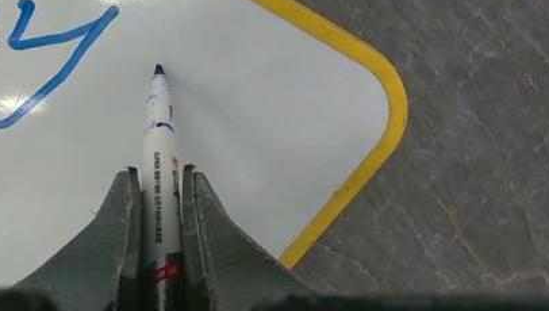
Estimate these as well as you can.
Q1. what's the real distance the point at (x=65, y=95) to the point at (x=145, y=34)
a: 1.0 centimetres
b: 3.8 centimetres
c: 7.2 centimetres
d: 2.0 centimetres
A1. b

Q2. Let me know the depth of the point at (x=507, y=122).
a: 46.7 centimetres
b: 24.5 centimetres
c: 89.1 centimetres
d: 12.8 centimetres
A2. a

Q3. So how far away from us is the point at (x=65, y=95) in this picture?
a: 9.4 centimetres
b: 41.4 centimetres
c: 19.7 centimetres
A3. c

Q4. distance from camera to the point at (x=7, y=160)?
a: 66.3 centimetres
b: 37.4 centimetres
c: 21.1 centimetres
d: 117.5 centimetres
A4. c

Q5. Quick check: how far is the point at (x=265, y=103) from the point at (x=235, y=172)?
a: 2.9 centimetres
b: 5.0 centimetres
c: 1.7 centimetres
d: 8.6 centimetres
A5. a

